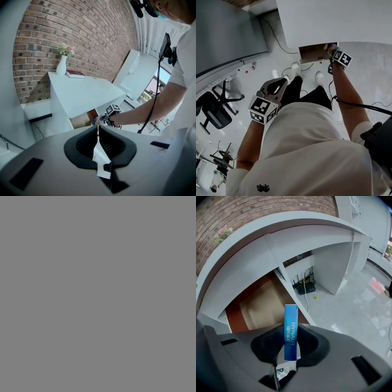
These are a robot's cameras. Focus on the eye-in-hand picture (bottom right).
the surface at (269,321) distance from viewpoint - 0.249 metres.
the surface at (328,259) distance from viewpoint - 0.530 metres.
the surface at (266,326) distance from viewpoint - 0.243 metres.
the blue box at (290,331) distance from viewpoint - 0.098 metres.
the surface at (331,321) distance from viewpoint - 0.595 metres.
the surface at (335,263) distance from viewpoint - 0.486 metres.
